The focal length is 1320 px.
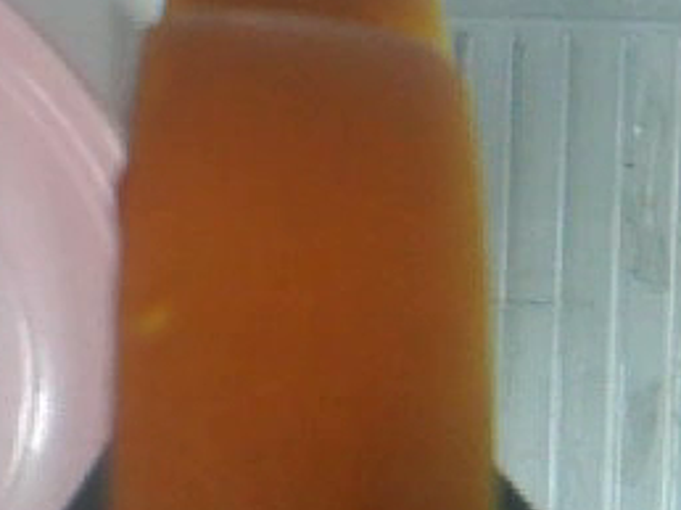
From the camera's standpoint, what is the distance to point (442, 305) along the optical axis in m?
0.07

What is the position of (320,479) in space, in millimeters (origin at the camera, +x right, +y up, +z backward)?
(-1, -11, -68)

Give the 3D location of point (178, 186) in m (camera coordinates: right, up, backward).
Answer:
(-0.009, 0.004, -0.072)

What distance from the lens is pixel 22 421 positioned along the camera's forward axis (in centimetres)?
28.1

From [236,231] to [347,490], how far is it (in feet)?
0.05

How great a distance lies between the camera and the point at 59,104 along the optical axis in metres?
0.27

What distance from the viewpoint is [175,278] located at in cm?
6.9

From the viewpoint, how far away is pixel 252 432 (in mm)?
68

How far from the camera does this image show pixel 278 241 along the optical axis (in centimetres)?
7.1

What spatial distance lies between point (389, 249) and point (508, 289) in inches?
8.27

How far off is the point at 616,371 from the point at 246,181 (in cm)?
21.9

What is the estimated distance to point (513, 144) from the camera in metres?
0.28

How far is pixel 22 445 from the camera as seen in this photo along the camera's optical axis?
28.2cm

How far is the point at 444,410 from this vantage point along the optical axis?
0.07 meters

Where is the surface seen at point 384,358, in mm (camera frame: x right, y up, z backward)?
(2, -5, -70)
